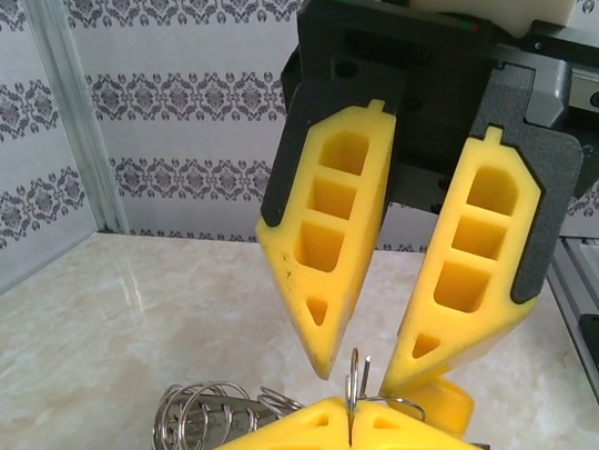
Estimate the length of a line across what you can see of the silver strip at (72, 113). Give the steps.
Actual size ≈ 5.0 cm
Endpoints: (61, 117), (92, 107)
Size in pixels = sqrt((92 - 61)^2 + (117 - 107)^2) = 33 px
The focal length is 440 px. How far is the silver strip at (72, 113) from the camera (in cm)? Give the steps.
Depth = focal length * actual size / size in pixels = 440 * 5.0 / 33 = 66.7 cm
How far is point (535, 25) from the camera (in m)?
0.116
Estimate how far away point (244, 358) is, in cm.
45.1
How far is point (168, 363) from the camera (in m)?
0.447
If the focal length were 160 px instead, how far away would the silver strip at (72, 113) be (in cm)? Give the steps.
Depth = focal length * actual size / size in pixels = 160 * 5.0 / 33 = 24.2 cm
